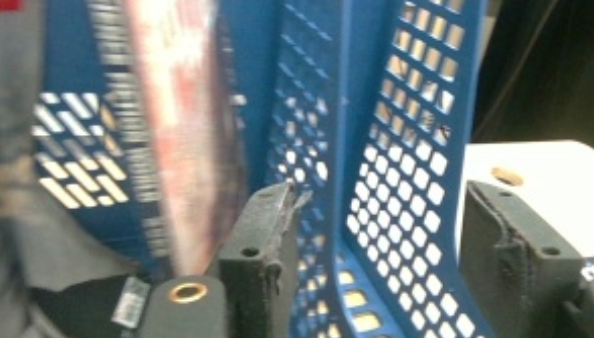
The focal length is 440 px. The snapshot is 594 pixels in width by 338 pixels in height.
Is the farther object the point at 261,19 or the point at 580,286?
the point at 261,19

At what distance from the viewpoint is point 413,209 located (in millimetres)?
300

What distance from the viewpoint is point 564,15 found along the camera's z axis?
1418 millimetres

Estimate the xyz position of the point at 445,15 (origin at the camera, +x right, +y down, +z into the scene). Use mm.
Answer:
(89, -92, 259)

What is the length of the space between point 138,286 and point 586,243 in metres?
0.462

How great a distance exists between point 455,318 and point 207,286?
0.777 ft

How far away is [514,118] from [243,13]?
158.4cm

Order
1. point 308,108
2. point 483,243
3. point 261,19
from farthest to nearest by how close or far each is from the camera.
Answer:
point 261,19, point 308,108, point 483,243

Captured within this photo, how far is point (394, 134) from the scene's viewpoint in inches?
12.51

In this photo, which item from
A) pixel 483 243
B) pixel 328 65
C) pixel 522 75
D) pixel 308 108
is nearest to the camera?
pixel 483 243

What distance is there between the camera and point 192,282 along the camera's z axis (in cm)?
7.1

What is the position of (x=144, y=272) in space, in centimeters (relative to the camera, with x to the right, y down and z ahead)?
(-11.0, 7.6, 32.7)

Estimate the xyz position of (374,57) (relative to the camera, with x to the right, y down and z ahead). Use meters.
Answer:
(0.059, -0.083, 0.328)

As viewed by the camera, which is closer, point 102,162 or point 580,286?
point 580,286

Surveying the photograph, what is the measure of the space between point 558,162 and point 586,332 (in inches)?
26.54

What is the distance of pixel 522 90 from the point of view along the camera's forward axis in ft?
5.077

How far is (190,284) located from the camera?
2.77 inches

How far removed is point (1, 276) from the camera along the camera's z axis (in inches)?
8.47

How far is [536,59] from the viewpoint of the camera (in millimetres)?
1486

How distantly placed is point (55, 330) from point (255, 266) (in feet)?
0.764

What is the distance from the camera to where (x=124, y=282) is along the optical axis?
1.014 ft

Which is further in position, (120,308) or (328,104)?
(120,308)

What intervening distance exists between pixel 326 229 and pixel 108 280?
0.526 feet
